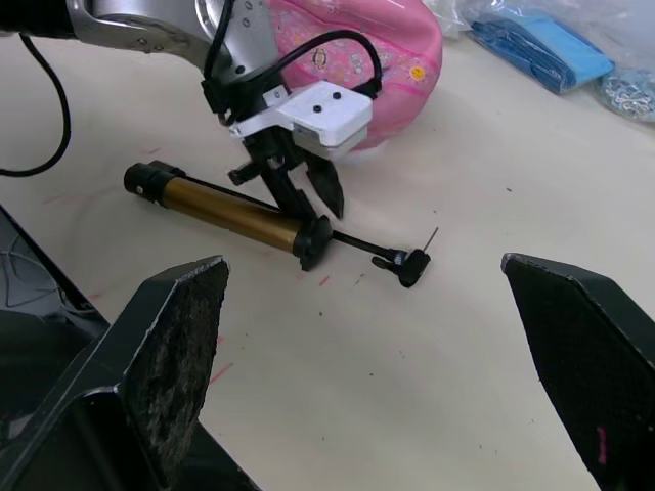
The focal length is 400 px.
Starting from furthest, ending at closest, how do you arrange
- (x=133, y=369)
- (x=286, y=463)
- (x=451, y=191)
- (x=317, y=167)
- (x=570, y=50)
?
1. (x=570, y=50)
2. (x=451, y=191)
3. (x=317, y=167)
4. (x=286, y=463)
5. (x=133, y=369)

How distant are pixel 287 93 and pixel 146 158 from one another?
0.586ft

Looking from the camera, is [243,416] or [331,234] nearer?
[243,416]

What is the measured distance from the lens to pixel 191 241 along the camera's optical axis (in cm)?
32.4

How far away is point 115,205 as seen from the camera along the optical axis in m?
0.34

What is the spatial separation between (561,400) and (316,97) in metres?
0.23

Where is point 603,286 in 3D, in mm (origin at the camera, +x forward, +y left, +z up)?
(73, -52, -9)

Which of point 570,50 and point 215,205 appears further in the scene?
point 570,50

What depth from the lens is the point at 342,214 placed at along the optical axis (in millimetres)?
352

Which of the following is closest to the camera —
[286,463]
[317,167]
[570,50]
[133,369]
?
[133,369]

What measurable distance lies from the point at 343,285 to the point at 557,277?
23.7 cm

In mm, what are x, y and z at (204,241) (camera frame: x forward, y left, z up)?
(325, 99, -3)

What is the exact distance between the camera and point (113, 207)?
338mm

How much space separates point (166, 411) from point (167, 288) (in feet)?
0.07

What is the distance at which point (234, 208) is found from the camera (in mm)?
321

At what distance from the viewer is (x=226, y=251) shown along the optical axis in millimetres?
322

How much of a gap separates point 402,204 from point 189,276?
316 millimetres

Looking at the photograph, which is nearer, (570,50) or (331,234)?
(331,234)

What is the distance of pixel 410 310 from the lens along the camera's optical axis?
30.4 cm

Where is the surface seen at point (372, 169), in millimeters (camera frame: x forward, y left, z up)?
(402, -46, 69)

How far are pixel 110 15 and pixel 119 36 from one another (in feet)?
0.04

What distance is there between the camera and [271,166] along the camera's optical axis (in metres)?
0.29

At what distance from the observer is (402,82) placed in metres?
0.34
